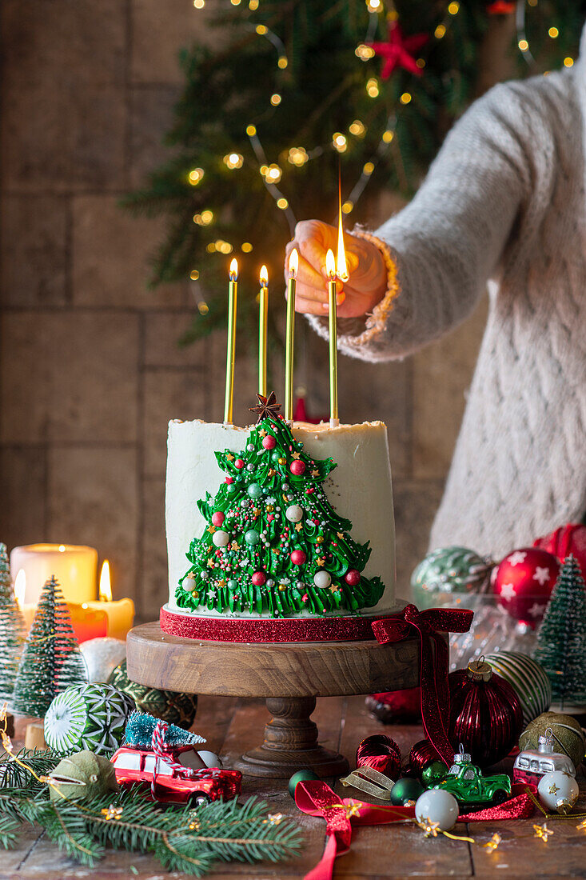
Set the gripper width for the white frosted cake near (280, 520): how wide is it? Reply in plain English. Close to 0.6 feet.
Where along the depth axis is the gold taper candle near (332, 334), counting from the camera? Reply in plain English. That's 4.2 feet.
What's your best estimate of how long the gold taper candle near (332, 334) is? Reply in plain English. 0.5 feet end to end.
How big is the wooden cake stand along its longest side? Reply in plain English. Best guess, 0.8 feet.
